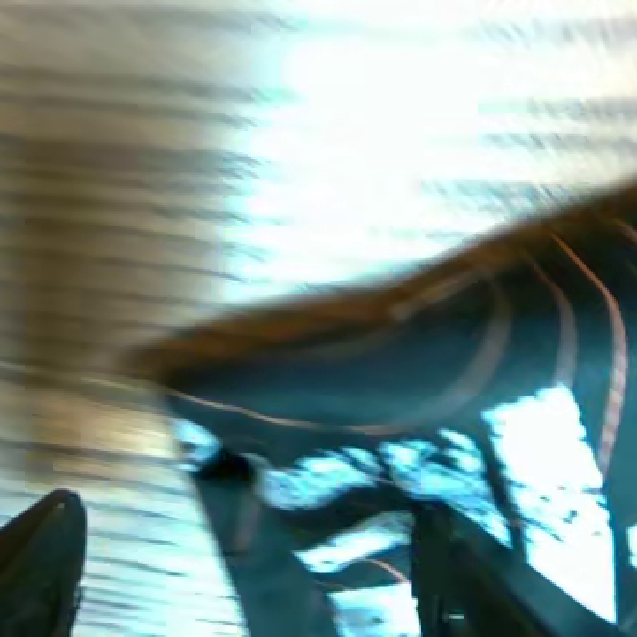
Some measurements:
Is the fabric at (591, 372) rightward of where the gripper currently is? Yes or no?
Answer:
yes
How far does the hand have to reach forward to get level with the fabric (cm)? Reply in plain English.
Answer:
Estimated 2.7 centimeters.
